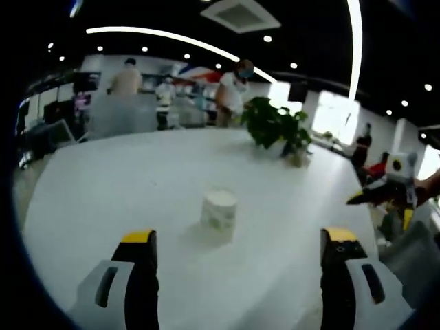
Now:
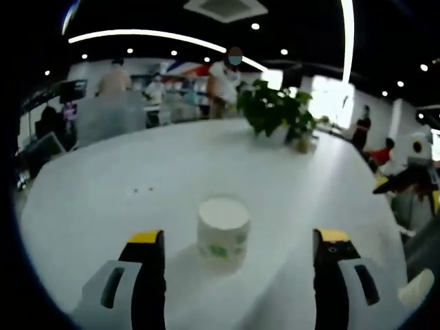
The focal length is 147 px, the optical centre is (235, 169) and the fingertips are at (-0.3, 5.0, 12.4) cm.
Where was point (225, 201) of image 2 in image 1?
[224, 193]
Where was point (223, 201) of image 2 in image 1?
[222, 193]
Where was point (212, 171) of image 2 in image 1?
[214, 175]
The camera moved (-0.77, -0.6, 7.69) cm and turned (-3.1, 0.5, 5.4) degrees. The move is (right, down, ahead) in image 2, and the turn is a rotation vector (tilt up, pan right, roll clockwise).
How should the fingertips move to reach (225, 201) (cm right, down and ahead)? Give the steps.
In image 1: (224, 193)
Lens distortion: small
With the camera's turn undone = (224, 193) rotated by (3.1, -0.5, -5.4) degrees = (225, 186)
Parallax in y = 186 − 201 = -15 px
Pixels from centre = 186 − 169 = 17 px
Depth = (focal length × move down − pixels from centre × move ahead) / parallax = (147 × (-0.6) − 17 × 7.69) / (-15) = (-88.2 − 130.73) / (-15) = -218.93 / (-15) = 14.6 cm
Right of the camera = (x − centre x) × depth / focal length = (225 − 235) × 14.6 / 147 = -1.0 cm
Down from the camera = (y − centre y) × depth / focal length = (201 − 169) × 14.6 / 147 = 3.2 cm
From the fingertips = (right, down, depth) − fingertips = (-1.0, 3.2, 14.6) − (-0.3, 5.0, 12.4) = (-0.7, -1.8, 2.2) cm
Between the fingers? no
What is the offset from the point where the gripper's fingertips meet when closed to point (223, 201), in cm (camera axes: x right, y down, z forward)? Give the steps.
In image 1: (222, 193)
Lens distortion: small
With the camera's turn undone = (222, 193) rotated by (3.1, -0.5, -5.4) degrees = (223, 186)
Parallax in y = 186 − 201 = -15 px
Pixels from centre = 186 − 169 = 17 px
Depth = (focal length × move down − pixels from centre × move ahead) / parallax = (147 × (-0.6) − 17 × 7.69) / (-15) = (-88.2 − 130.73) / (-15) = -218.93 / (-15) = 14.6 cm
Right of the camera = (x − centre x) × depth / focal length = (223 − 235) × 14.6 / 147 = -1.2 cm
Down from the camera = (y − centre y) × depth / focal length = (201 − 169) × 14.6 / 147 = 3.2 cm
From the fingertips = (right, down, depth) − fingertips = (-1.2, 3.2, 14.6) − (-0.3, 5.0, 12.4) = (-0.9, -1.8, 2.2) cm
Between the fingers? no
